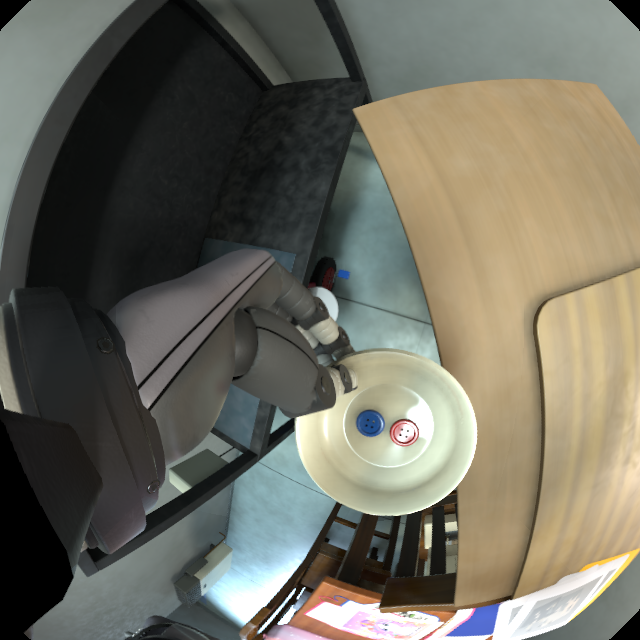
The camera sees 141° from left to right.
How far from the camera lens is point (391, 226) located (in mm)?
1173

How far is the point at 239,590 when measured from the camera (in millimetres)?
1675

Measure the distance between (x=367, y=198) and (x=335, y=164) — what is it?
624 millimetres

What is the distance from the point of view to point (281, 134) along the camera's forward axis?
708 millimetres

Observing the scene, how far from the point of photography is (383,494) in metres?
0.156

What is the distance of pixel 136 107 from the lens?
0.390m

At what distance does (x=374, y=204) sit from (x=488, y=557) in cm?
135.6

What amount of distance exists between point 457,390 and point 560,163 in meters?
0.311

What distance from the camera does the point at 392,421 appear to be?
0.559 feet

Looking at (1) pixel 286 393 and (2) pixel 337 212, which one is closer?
(1) pixel 286 393

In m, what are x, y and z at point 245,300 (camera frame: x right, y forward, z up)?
(-0.025, 0.084, 0.007)

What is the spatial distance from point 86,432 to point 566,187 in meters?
0.390

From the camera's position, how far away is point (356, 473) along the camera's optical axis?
0.173 meters

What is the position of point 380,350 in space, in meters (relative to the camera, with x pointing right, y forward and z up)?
(0.035, 0.148, -0.018)

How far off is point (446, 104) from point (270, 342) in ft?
1.167

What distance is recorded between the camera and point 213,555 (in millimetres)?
1264

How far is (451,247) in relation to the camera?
9.09 inches

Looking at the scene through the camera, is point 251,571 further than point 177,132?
Yes

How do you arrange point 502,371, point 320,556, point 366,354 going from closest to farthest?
1. point 366,354
2. point 502,371
3. point 320,556

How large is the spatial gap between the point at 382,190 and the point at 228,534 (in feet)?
9.174

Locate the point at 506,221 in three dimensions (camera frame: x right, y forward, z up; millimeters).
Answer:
(193, 208, 102)

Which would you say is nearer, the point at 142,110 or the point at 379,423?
the point at 379,423

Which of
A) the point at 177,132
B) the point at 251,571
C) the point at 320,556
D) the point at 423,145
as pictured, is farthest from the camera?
the point at 251,571
